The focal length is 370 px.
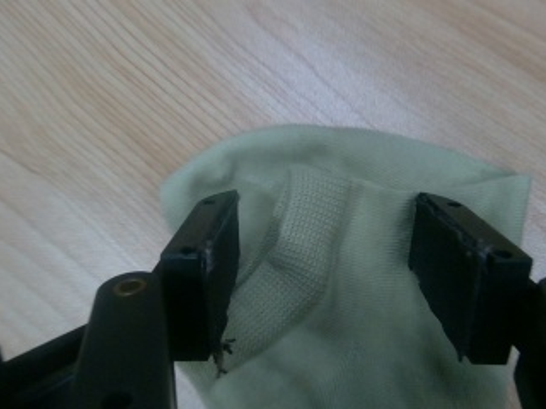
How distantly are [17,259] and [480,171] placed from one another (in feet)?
0.490

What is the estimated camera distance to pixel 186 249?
0.071 m

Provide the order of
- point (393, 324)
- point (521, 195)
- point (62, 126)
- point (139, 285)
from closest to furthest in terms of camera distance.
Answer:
1. point (139, 285)
2. point (393, 324)
3. point (521, 195)
4. point (62, 126)

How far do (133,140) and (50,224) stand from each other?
0.126 ft

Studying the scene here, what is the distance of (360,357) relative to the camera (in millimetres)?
89

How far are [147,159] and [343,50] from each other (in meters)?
0.076

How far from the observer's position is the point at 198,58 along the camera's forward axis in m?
0.130

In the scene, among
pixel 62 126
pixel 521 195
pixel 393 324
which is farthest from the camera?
pixel 62 126

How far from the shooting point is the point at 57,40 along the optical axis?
0.137 m

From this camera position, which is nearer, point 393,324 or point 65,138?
point 393,324

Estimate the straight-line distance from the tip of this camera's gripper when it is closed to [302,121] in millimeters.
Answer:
36

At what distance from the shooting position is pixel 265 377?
0.092 metres

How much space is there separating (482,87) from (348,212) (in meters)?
0.069

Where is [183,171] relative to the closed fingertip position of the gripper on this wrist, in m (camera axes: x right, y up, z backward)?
(-0.043, 0.017, -0.011)

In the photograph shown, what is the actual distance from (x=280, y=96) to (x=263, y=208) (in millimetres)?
46

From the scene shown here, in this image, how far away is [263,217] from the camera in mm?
99

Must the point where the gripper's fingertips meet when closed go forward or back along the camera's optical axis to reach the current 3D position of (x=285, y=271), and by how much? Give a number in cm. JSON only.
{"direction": "back", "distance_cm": 1.9}

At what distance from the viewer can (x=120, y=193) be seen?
4.89 inches

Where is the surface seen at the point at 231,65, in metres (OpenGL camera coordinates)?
(-0.014, 0.048, -0.129)

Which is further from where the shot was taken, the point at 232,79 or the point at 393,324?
the point at 232,79

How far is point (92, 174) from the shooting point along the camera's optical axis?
12.6 cm

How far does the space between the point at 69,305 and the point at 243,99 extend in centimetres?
8.7

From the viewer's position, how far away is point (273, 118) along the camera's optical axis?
124 mm

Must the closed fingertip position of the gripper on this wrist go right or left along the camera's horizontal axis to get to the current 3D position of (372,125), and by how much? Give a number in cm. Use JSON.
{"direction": "right", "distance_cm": 1.9}

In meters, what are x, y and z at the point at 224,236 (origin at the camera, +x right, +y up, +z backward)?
(-0.011, -0.007, -0.082)

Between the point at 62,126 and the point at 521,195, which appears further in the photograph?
the point at 62,126

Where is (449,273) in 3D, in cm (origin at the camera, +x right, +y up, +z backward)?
(3.7, -1.4, -7.6)
